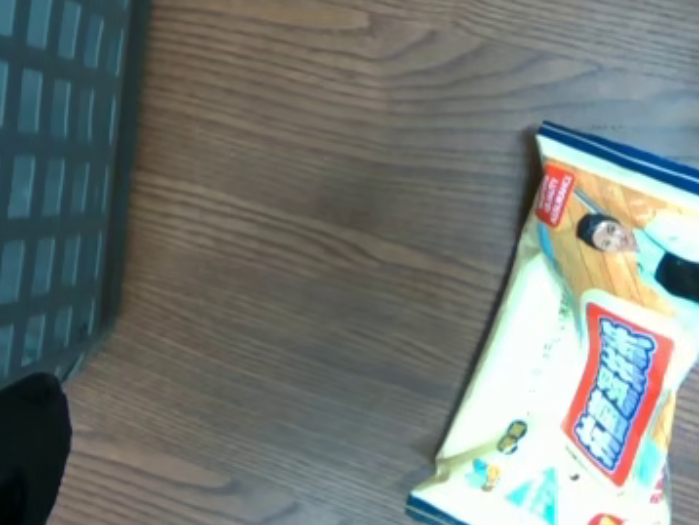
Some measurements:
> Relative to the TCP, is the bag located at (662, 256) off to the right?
Yes.
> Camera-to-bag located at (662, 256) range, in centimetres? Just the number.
29.2
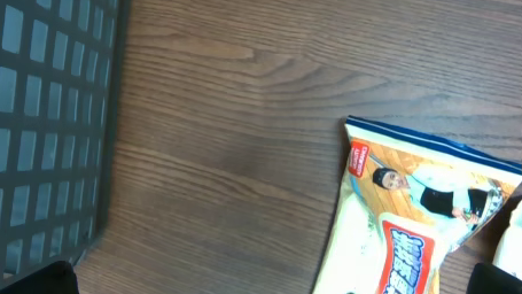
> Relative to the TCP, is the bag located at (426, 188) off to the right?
Yes.
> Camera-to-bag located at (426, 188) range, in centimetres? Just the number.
28.7
